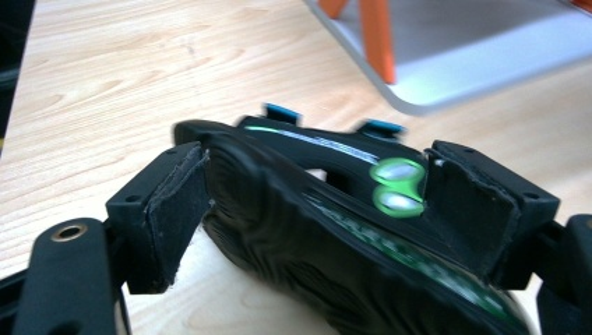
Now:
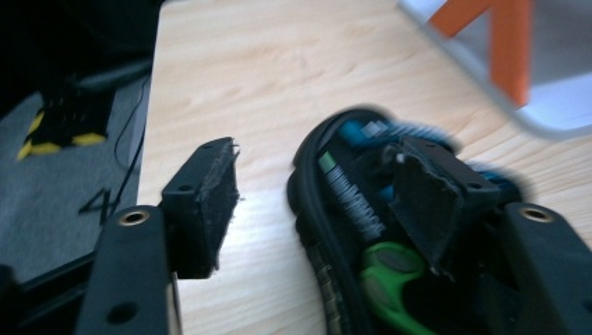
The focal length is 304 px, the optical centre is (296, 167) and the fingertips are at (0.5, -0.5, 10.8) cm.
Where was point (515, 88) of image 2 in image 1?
[384, 69]
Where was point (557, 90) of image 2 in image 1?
[421, 68]
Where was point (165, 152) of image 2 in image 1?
[27, 155]
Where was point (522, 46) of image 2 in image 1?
[385, 32]
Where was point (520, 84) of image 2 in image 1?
[385, 64]
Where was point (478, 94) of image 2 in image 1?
[357, 74]
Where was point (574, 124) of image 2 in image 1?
[436, 101]
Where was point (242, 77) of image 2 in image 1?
[123, 68]
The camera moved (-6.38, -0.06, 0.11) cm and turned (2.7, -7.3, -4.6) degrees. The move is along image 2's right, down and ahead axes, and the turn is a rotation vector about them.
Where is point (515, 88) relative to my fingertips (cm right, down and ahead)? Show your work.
Same point in image 1: (384, 69)
Lens distortion: small
Corrected for the turn = (384, 69) rotated by (-2.7, 7.3, 4.6) degrees = (434, 89)
Disparity in x = 434 - 515 = -81 px
Pixels from centre = 434 - 296 = 138 px
Depth = (focal length * move right - pixels from centre * move ahead) / disparity = (304 * (-6.38) - 138 * 0.11) / (-81) = (-1939.52 - 15.18) / (-81) = -1954.7 / (-81) = 24.1 cm
Right of the camera ~ 17.6 cm
Down from the camera ~ -6.4 cm
From the fingertips = (right, down, depth) - fingertips = (17.6, -6.4, 24.1) - (0.5, -0.5, 10.8) = (17.1, -5.9, 13.3) cm
Between the fingers? no
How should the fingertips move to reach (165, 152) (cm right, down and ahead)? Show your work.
Same point in image 1: (27, 155)
Lens distortion: small
Corrected for the turn = (27, 155) rotated by (-2.7, 7.3, 4.6) degrees = (91, 152)
Disparity in x = 91 - 165 = -74 px
Pixels from centre = 91 - 296 = -205 px
Depth = (focal length * move right - pixels from centre * move ahead) / disparity = (304 * (-6.38) - (-205) * 0.11) / (-74) = (-1939.52 - (-22.55)) / (-74) = -1916.97 / (-74) = 25.9 cm
Right of the camera = (x - centre x) * depth / focal length = (165 - 296) * 25.9 / 304 = -11.2 cm
Down from the camera = (y - centre y) * depth / focal length = (152 - 167) * 25.9 / 304 = -1.3 cm
From the fingertips = (right, down, depth) - fingertips = (-11.2, -1.3, 25.9) - (0.5, -0.5, 10.8) = (-11.7, -0.8, 15.1) cm
Between the fingers? no
